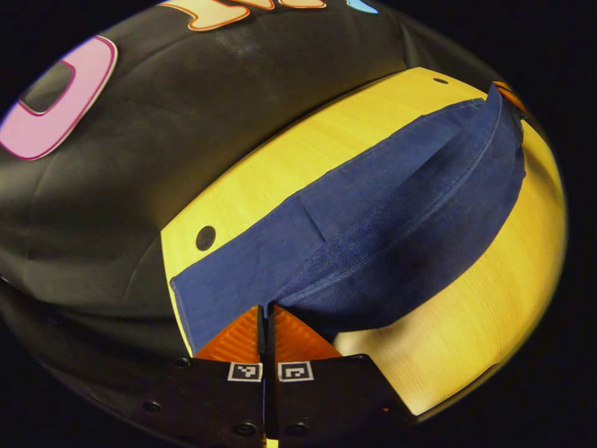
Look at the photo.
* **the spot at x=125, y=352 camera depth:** 0.30 metres
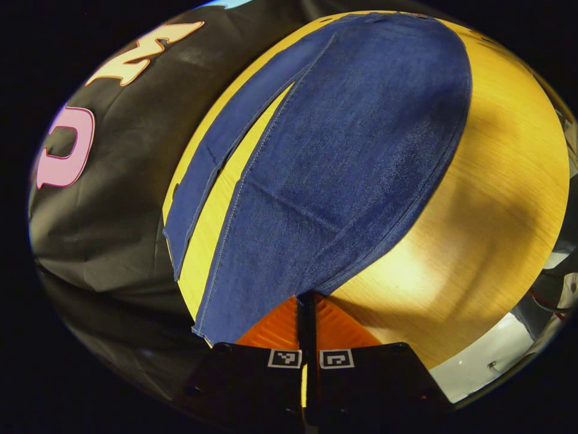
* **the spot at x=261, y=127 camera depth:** 0.26 metres
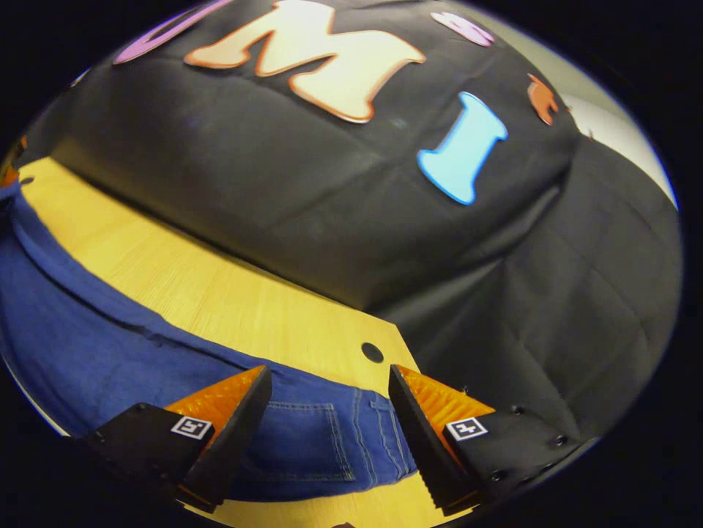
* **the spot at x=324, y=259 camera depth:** 0.45 metres
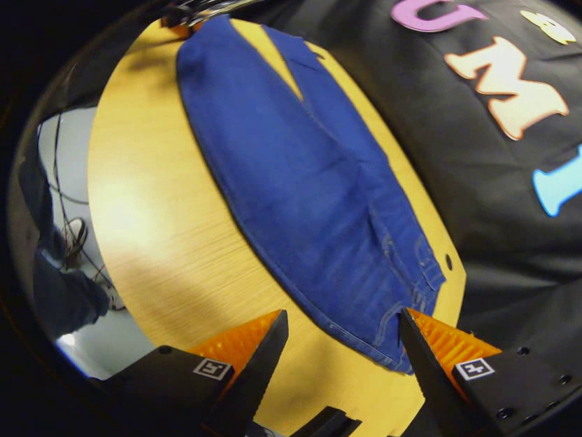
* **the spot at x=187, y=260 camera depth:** 0.18 metres
